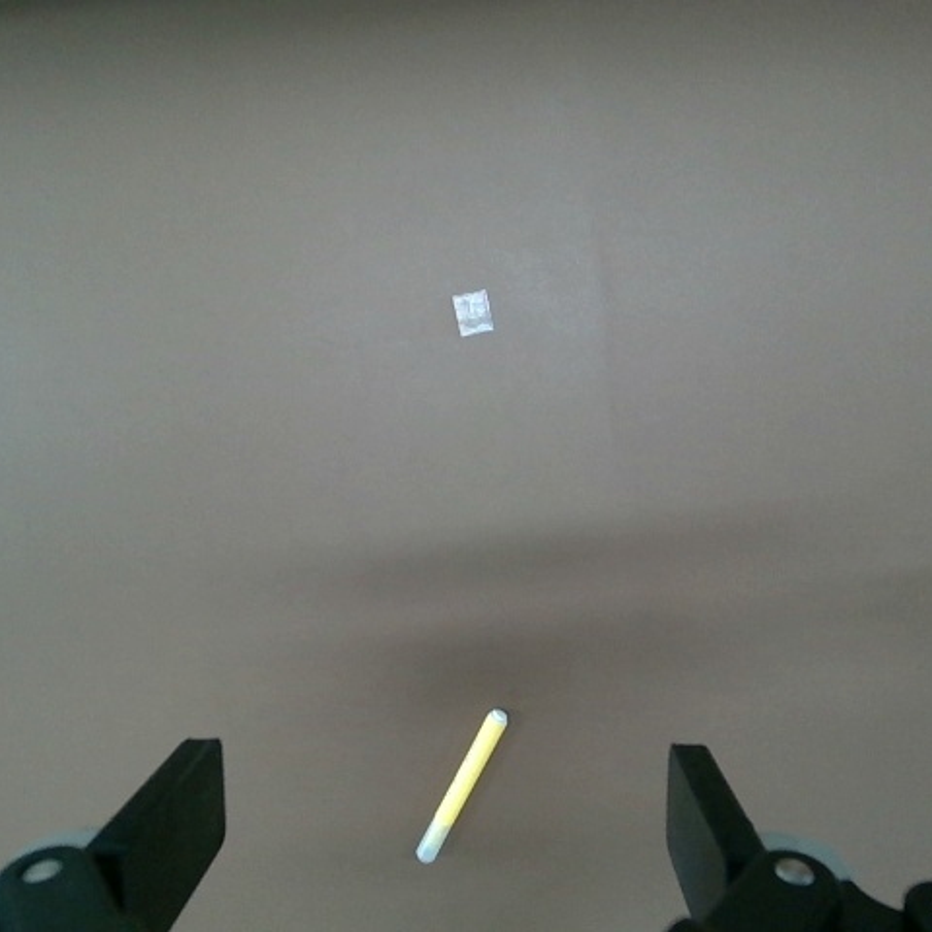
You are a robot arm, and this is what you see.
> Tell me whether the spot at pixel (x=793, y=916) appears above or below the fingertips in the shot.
Below.
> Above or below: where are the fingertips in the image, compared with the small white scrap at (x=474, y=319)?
Below.
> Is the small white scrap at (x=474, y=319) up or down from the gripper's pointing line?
Up.
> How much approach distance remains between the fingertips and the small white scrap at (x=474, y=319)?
Around 38.9 cm.
